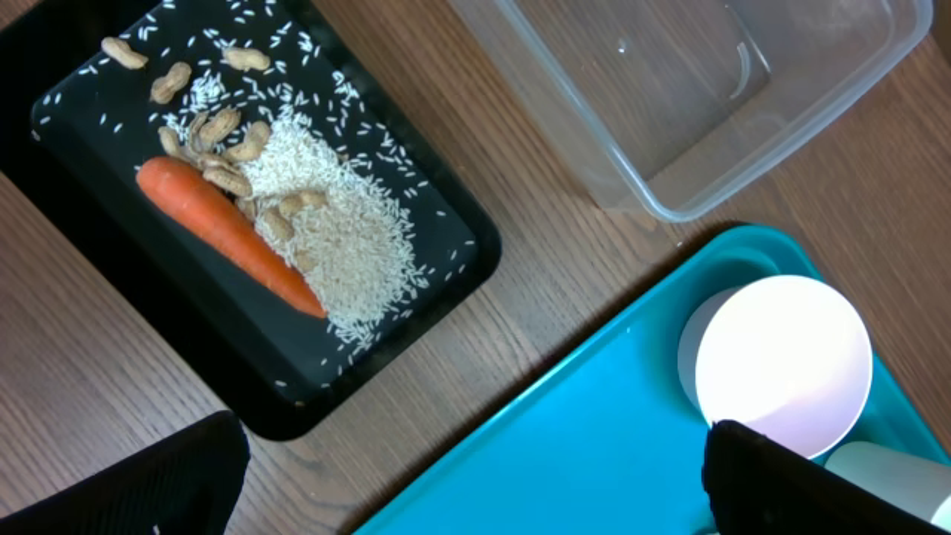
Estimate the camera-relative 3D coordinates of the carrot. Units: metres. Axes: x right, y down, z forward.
(-0.170, -0.041, 0.279)
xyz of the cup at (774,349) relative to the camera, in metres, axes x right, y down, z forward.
(0.206, 0.057, 0.332)
